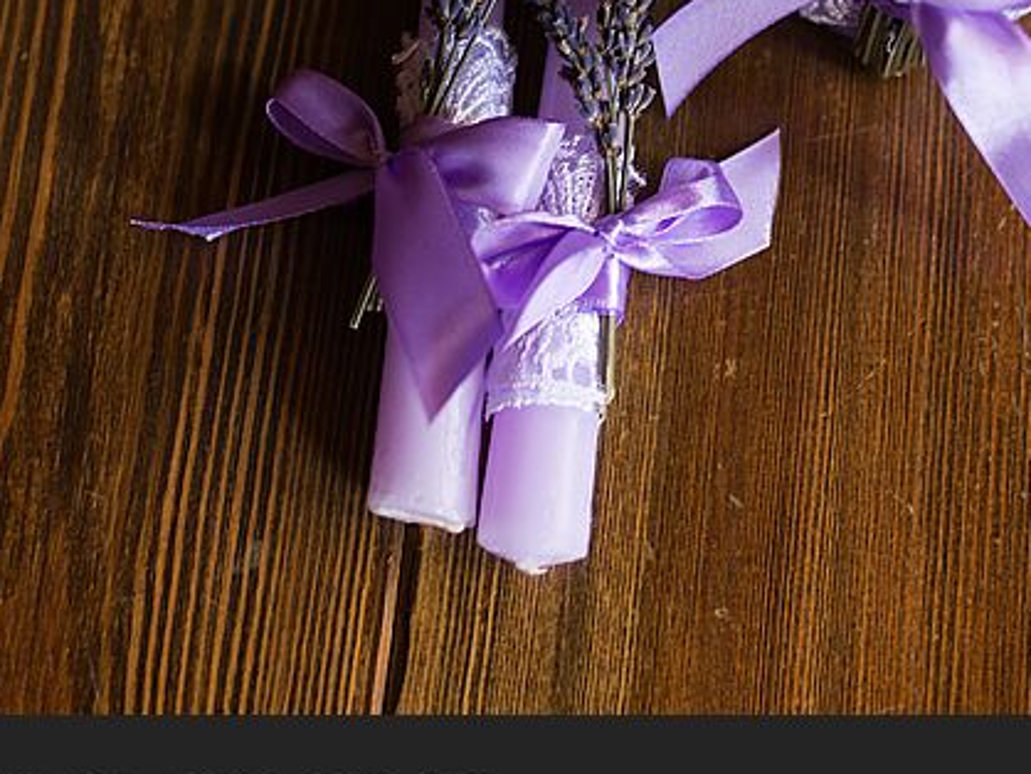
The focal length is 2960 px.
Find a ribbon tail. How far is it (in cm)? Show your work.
Location: (430, 279)
Opposite edges: (400, 151), (455, 393)
Apparent span = sqrt((455 - 400)^2 + (393 - 151)^2) = 248 px
Actual span ≈ 4.4 cm
Distance from the camera = focal length * actual span / apparent span = 2960 * 4.4 / 248 = 52.5 cm
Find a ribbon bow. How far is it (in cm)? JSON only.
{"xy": [943, 25], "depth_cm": 52.5}
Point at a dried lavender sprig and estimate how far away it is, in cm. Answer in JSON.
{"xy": [612, 50], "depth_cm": 53.3}
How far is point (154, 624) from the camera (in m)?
0.545
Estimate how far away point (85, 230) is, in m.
0.565
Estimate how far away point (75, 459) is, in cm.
55.3
